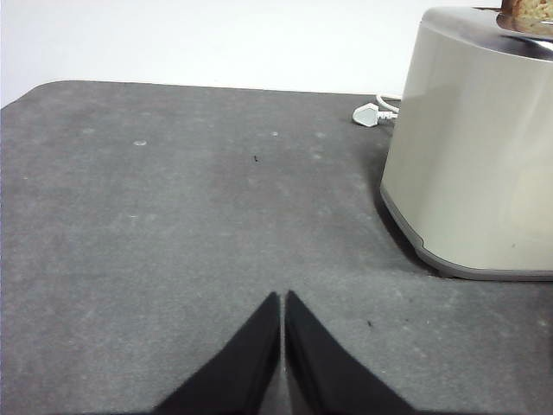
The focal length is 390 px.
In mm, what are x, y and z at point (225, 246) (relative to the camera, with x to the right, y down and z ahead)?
(-49, 33, 333)

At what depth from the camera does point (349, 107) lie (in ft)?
2.183

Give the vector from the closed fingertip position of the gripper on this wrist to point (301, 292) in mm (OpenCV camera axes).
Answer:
(13, 34, 171)

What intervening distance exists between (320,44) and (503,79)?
1.652ft

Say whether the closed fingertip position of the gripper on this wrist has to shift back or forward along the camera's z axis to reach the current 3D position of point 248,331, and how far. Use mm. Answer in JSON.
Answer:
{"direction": "back", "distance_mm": 28}

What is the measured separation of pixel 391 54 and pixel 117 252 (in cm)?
59.7

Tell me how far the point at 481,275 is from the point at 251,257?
18.1cm

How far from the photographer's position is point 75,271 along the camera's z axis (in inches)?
11.63

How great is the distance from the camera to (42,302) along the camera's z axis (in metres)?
0.269

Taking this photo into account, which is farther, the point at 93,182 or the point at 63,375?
the point at 93,182

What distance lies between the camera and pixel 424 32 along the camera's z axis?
0.981 ft

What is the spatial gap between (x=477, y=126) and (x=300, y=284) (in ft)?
0.539

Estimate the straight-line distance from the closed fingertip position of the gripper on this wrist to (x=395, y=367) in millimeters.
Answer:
158

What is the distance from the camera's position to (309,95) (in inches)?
27.81

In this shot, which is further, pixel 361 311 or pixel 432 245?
pixel 432 245

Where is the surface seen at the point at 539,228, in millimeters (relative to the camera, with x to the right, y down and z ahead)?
(180, 15, 276)

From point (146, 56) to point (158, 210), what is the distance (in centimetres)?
40.8

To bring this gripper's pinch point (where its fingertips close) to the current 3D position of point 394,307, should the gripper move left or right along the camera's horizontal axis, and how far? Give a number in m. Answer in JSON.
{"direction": "right", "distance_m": 0.081}

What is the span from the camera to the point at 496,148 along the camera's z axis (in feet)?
0.815

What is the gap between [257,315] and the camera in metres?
0.104

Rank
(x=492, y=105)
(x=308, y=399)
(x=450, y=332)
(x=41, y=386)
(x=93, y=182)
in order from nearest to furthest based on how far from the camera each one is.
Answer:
(x=308, y=399), (x=41, y=386), (x=492, y=105), (x=450, y=332), (x=93, y=182)

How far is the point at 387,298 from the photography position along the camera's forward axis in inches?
11.63

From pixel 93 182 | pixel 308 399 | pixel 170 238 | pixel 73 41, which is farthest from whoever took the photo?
pixel 73 41

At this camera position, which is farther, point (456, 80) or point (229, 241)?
point (229, 241)

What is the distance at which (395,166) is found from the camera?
35.5cm

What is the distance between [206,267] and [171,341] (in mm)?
71

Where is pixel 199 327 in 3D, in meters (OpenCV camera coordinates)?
(-0.056, 0.079, 0.261)
